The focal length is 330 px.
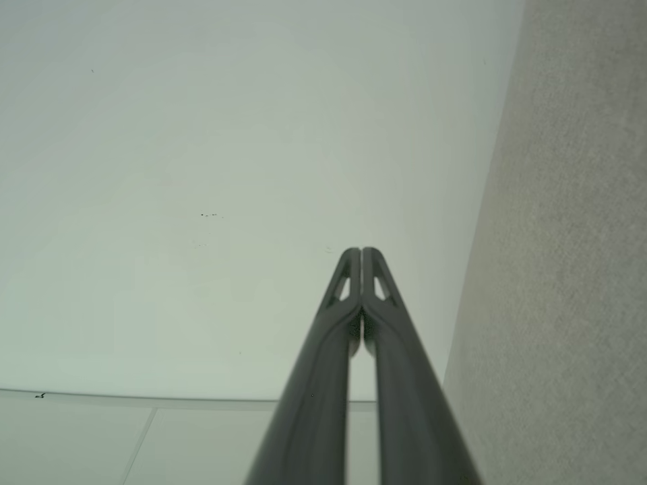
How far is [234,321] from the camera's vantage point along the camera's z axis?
79.0cm

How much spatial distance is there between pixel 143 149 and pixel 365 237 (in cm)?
44.9

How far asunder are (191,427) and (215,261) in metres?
0.453

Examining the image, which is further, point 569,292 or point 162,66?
point 162,66

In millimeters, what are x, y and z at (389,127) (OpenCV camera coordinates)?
(116, -203, 567)

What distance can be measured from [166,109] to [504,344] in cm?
62.0

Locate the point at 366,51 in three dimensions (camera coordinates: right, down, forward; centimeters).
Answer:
(6.7, -30.3, 50.9)

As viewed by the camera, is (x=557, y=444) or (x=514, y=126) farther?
(x=514, y=126)

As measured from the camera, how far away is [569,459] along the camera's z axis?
0.191 meters

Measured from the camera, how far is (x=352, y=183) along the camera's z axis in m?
0.631

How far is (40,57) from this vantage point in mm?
553

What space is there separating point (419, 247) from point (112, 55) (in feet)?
2.125

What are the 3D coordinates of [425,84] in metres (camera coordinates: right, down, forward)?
(0.168, -0.262, 0.523)

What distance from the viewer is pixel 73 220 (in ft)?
2.366

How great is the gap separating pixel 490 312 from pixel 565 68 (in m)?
0.219

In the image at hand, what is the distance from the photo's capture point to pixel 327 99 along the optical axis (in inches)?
21.84

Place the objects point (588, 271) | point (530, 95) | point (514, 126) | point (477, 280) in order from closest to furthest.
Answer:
point (588, 271) < point (530, 95) < point (514, 126) < point (477, 280)

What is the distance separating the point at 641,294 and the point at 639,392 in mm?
50

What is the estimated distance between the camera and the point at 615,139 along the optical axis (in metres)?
0.153

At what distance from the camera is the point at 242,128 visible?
1.959 ft

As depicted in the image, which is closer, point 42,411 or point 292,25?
point 292,25

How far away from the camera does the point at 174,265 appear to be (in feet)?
2.496

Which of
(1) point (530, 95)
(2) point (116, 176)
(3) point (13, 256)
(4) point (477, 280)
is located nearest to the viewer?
(1) point (530, 95)
